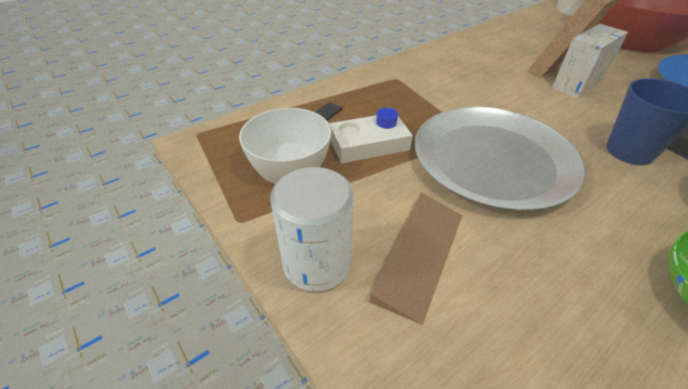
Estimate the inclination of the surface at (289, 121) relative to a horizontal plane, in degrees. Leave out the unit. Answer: 76
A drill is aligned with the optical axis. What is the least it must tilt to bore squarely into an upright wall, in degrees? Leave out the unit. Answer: 44
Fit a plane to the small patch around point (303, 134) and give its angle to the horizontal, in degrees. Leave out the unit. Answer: 69
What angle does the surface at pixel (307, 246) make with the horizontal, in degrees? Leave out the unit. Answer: 90
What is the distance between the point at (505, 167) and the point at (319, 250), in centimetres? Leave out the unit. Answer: 32
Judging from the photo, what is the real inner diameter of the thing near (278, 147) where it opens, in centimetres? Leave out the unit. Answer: 11
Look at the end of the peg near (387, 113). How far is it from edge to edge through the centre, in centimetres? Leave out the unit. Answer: 3
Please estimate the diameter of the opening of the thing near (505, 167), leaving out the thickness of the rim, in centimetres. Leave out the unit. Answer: 22
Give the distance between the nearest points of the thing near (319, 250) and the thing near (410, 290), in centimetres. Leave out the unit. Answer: 3
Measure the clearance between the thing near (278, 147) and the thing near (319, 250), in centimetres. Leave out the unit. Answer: 8
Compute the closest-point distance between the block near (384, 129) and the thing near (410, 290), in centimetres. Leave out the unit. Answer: 10
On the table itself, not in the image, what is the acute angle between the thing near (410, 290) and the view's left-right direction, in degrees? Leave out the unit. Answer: 64
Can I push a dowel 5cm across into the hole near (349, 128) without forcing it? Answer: Nope
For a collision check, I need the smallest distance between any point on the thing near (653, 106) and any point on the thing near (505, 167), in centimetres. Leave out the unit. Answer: 6
